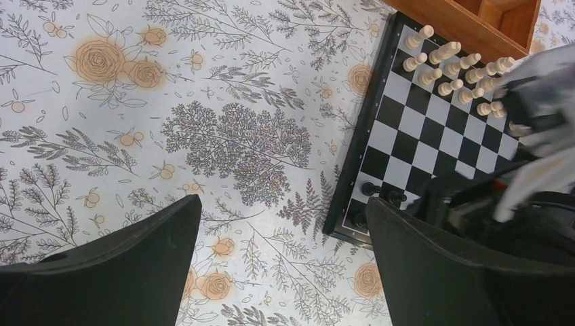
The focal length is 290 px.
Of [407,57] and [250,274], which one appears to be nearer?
[250,274]

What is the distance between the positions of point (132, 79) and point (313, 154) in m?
0.197

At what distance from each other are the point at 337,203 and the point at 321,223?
0.030 meters

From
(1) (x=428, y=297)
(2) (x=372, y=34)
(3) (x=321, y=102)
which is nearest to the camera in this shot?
(1) (x=428, y=297)

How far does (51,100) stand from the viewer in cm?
25.7

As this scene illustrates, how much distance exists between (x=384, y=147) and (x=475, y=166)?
0.139m

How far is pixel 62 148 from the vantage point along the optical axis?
25.8cm

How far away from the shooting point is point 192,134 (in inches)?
11.46

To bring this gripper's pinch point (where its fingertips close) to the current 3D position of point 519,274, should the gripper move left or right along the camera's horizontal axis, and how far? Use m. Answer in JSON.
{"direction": "right", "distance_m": 0.044}

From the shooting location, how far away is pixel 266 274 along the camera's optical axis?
305 millimetres

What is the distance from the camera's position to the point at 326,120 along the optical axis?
334 millimetres

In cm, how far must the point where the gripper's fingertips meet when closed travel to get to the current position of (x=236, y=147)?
16.7

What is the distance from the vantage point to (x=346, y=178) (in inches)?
12.64

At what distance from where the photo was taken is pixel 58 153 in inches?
10.11

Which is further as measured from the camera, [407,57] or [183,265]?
[407,57]

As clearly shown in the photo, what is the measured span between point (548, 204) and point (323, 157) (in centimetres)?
20.3

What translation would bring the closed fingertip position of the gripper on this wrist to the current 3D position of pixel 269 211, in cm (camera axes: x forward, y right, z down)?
(16.0, -1.8, 2.9)

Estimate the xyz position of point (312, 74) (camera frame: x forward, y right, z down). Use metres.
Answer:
(0.332, 0.027, -0.105)

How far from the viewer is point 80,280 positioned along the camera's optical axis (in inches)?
2.46

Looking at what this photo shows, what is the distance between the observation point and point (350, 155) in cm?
32.8

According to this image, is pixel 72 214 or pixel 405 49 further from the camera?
pixel 405 49

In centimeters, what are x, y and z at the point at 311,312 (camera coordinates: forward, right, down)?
(31.7, 2.5, 16.0)

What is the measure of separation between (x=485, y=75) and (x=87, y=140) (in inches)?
18.51

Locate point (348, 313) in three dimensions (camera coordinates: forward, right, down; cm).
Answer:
(33.0, 6.8, 16.7)

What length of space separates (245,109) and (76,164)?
0.539ft

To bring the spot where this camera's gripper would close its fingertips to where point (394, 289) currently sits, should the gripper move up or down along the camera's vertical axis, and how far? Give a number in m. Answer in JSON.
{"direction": "down", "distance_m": 0.029}

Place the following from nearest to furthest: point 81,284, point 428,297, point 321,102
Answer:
point 81,284 < point 428,297 < point 321,102
